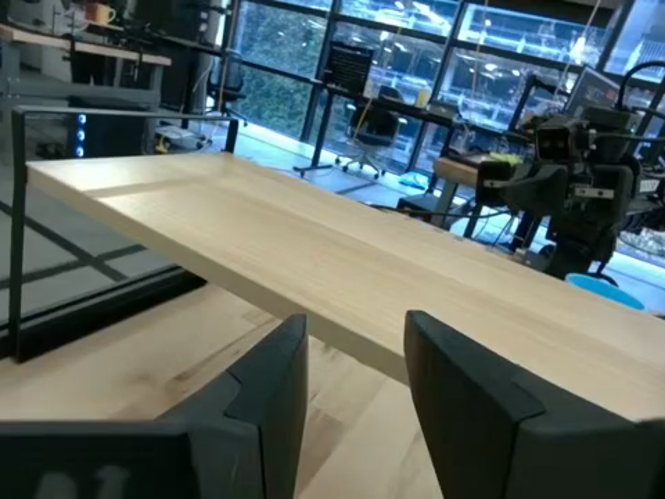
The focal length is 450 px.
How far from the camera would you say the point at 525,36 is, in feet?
13.0 feet
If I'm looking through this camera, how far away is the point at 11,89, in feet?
9.5 feet
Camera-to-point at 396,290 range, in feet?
0.8 feet
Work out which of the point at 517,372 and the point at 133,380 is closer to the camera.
the point at 517,372
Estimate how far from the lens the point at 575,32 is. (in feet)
12.6 feet
